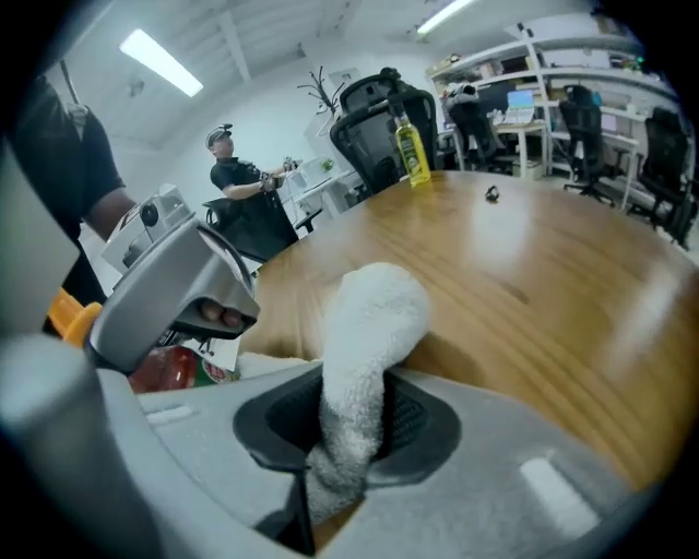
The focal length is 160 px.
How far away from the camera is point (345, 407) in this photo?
72 mm

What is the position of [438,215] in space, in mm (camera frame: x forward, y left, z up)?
(246, -144, 109)

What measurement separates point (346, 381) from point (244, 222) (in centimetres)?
119.9

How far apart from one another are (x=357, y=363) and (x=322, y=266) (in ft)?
0.762

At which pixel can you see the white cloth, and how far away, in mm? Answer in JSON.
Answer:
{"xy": [365, 360], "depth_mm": 72}

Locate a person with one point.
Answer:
[235,180]

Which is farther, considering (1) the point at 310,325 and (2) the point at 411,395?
(1) the point at 310,325

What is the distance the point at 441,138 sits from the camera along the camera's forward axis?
202.0 centimetres

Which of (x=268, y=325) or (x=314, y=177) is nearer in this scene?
(x=268, y=325)

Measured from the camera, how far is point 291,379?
0.075 meters

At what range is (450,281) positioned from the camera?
154mm

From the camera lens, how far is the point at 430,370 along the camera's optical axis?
107mm

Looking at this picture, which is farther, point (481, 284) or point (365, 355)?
point (481, 284)

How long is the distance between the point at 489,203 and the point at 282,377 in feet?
1.123

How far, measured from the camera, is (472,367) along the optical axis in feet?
0.310

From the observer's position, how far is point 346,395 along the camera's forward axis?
72 mm

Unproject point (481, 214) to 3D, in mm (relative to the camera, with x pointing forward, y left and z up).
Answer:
(200, -194, 100)

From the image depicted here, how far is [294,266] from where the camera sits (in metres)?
0.351

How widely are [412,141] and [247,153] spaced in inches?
105.42
